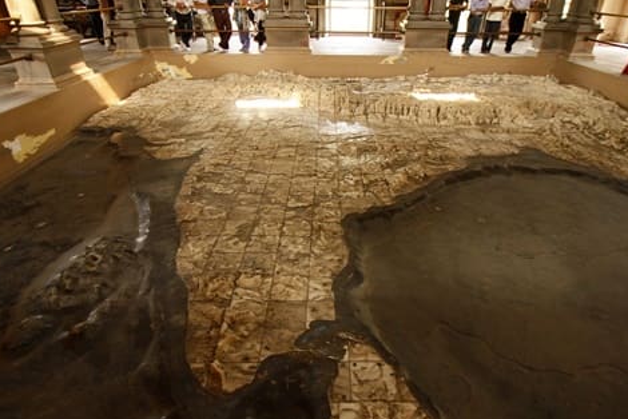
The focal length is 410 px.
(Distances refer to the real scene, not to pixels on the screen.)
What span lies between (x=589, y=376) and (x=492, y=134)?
440 cm

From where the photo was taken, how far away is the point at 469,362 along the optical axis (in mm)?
2729

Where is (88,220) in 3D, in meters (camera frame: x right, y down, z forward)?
(-2.31, 0.12, 4.27)

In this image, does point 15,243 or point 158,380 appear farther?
point 15,243

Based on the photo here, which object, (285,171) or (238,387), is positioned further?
(285,171)

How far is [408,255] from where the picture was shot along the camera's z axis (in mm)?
3758

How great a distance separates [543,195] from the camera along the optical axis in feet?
15.5

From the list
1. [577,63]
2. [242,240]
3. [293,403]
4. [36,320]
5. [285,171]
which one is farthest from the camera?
[577,63]

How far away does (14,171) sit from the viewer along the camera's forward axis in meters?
5.17

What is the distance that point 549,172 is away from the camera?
5223mm

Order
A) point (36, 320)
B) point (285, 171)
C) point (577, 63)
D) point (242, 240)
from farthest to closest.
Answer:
point (577, 63) → point (285, 171) → point (242, 240) → point (36, 320)

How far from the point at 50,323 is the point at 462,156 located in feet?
16.0

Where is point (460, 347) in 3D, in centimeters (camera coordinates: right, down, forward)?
(102, 97, 284)

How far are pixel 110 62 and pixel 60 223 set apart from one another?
18.0ft

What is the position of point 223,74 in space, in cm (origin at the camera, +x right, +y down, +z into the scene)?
(-200, -300, 930)

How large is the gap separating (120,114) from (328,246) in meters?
5.18

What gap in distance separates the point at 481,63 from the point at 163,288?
8595mm

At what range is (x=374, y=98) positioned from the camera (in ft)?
25.1

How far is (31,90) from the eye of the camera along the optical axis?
608cm

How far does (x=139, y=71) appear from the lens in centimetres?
883

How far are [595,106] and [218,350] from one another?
7629 mm

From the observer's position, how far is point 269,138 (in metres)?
6.15

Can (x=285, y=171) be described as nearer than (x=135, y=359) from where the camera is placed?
No
